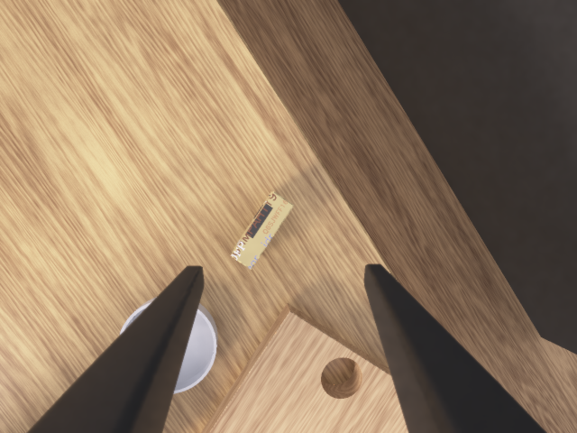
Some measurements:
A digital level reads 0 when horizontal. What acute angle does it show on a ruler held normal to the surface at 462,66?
~0 deg.
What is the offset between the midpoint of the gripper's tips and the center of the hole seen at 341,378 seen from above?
~11.5 cm.
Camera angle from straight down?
~7 deg.
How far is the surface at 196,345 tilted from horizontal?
~0 deg.
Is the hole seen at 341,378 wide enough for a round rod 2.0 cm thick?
Yes.
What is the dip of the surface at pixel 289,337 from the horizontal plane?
~0 deg.
